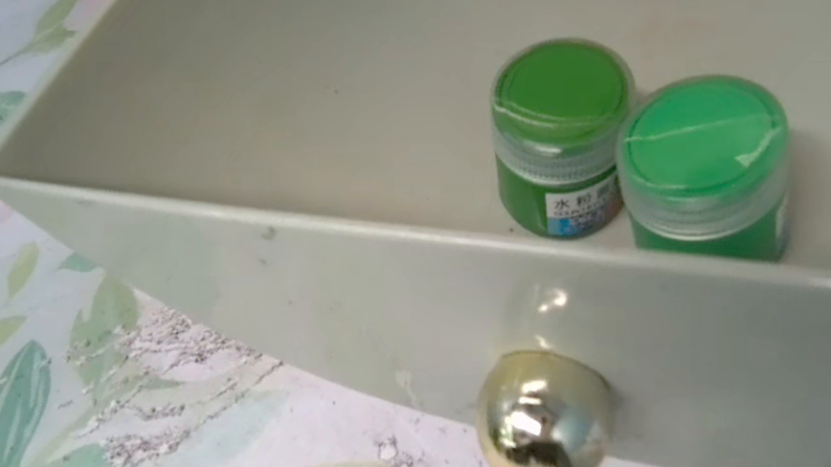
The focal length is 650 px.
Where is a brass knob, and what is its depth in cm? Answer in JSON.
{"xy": [541, 430], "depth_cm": 10.1}
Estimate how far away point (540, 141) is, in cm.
15.0
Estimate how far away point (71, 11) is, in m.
0.355
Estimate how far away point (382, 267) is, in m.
0.099
